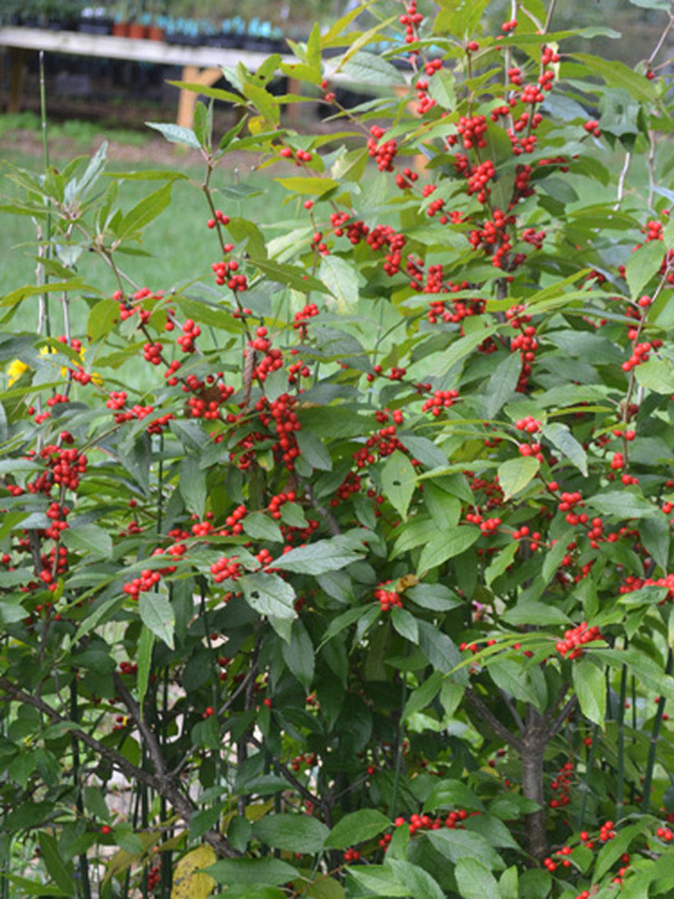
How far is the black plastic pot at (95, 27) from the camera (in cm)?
1130.5
